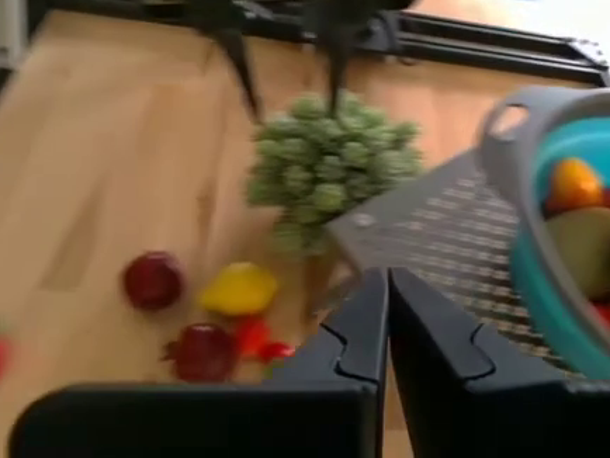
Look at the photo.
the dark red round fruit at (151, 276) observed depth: 34.2 centimeters.
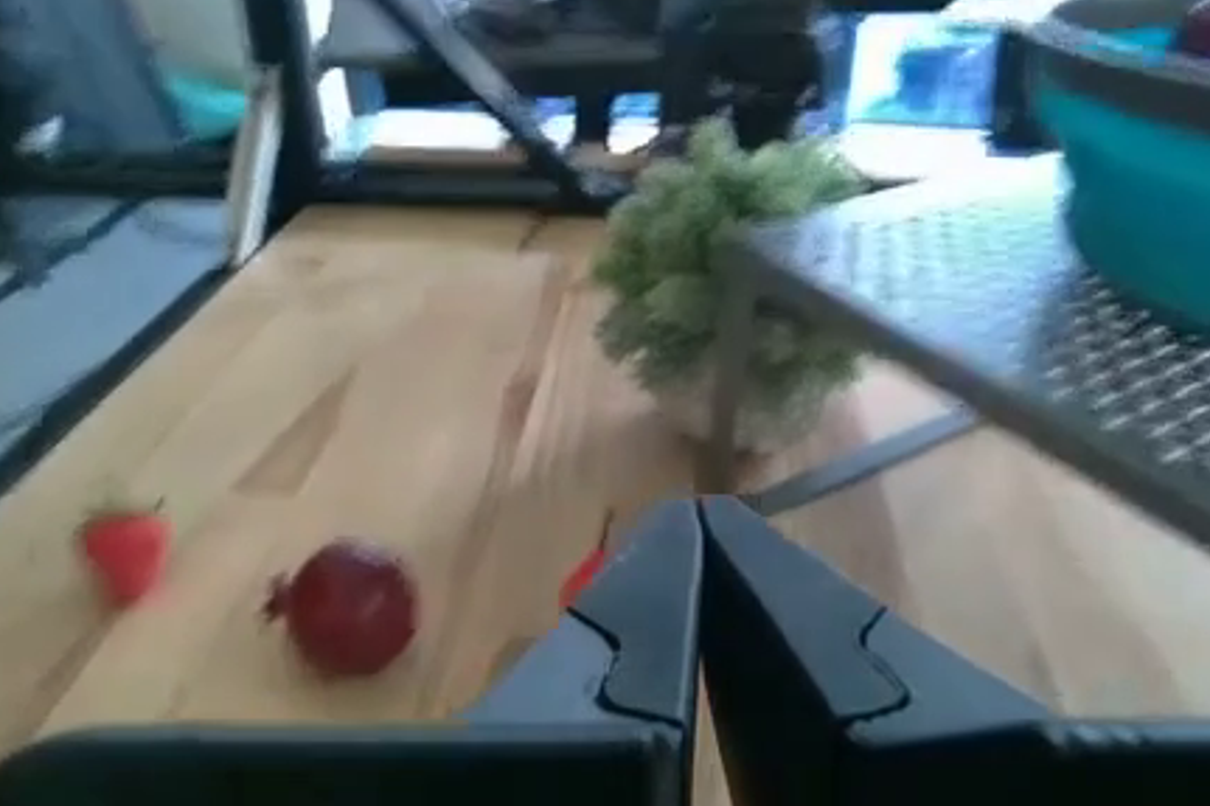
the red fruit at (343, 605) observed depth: 30.9 centimeters.
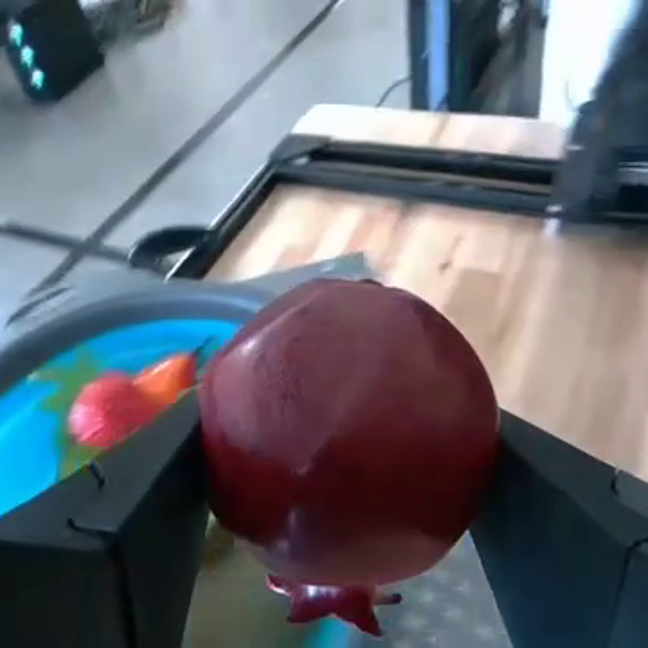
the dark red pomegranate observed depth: 8.0 centimeters.
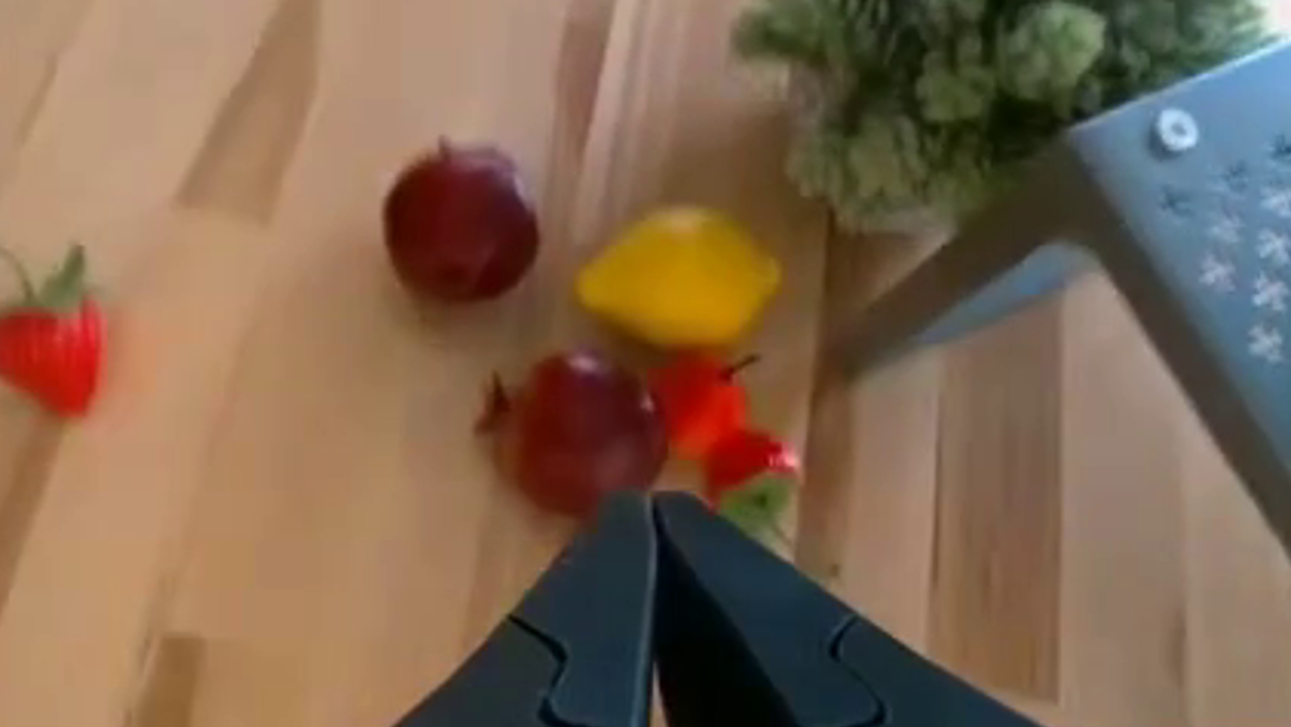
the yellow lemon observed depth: 28.7 centimeters.
